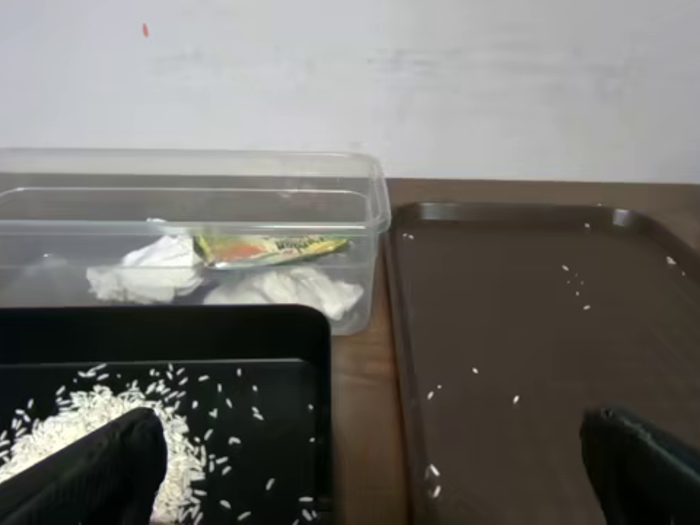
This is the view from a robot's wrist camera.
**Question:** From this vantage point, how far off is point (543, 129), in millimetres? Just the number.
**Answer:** 582

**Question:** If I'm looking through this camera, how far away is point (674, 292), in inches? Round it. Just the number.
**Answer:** 16

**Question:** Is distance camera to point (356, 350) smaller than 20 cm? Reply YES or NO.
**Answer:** NO

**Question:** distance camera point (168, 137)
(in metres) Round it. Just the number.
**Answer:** 0.58

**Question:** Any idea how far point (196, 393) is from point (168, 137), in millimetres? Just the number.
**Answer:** 380

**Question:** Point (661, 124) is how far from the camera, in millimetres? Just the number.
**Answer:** 580

